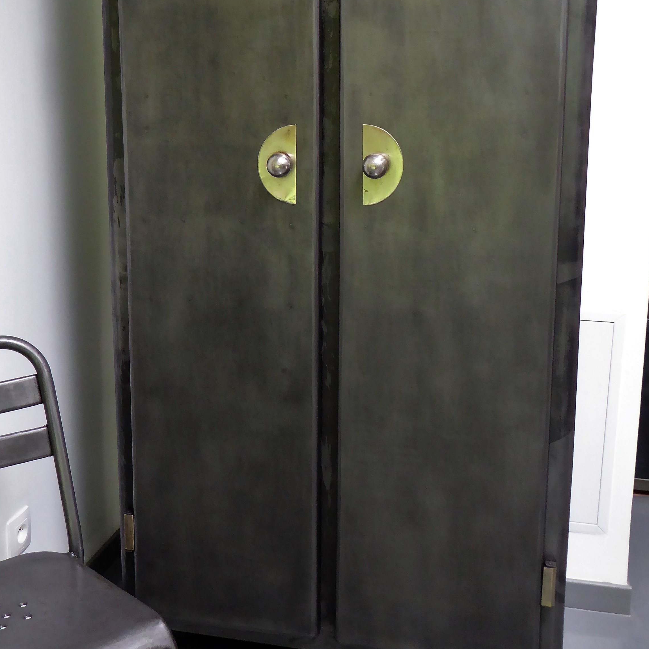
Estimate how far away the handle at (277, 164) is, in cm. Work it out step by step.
Edge pixels: (287, 125), (287, 202)
Physical size ≈ 15.2 cm
Apparent size = 202 - 125 = 77 px
Focal length ≈ 950 px
Distance from the camera = focal length · physical size / apparent size = 950 · 15.2 / 77 = 187.5 cm
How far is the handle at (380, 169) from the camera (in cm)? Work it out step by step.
Edge pixels: (372, 125), (372, 204)
Physical size ≈ 15.0 cm
Apparent size = 204 - 125 = 79 px
Distance from the camera = focal length · physical size / apparent size = 950 · 15.0 / 79 = 180.4 cm
